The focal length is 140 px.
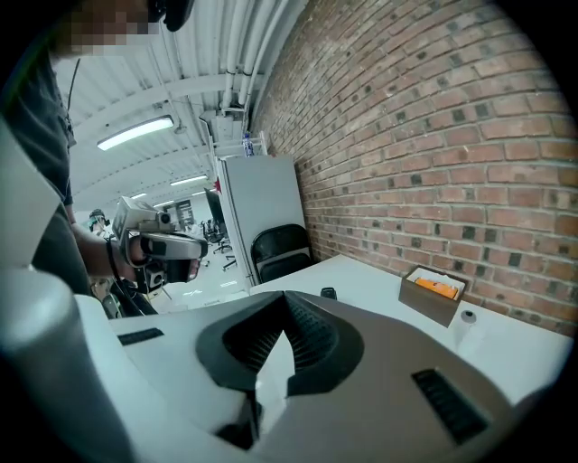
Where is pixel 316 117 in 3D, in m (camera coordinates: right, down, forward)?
(0.187, -0.689, 0.712)

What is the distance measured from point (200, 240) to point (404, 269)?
2.359 feet

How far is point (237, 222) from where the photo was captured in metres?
0.890

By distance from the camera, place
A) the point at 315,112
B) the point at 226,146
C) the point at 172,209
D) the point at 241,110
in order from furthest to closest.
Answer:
the point at 172,209, the point at 241,110, the point at 226,146, the point at 315,112

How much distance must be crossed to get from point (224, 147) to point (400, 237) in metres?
1.718

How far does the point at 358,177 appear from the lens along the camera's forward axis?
1.975 feet

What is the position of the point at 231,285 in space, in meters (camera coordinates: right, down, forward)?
(-0.994, 1.058, 2.237)

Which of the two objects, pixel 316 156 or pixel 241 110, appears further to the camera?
pixel 241 110

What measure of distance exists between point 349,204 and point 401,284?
18.61 inches

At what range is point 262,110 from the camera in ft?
4.813

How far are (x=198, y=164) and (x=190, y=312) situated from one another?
4361mm

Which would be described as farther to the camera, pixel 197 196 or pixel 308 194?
pixel 197 196

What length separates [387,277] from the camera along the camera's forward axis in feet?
1.694

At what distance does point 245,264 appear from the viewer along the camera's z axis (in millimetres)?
932

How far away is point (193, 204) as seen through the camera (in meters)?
3.535

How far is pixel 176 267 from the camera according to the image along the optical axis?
7.42 inches

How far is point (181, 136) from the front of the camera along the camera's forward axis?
2.080 meters

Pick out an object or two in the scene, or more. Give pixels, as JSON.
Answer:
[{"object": "brown cardboard box", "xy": [432, 294]}]
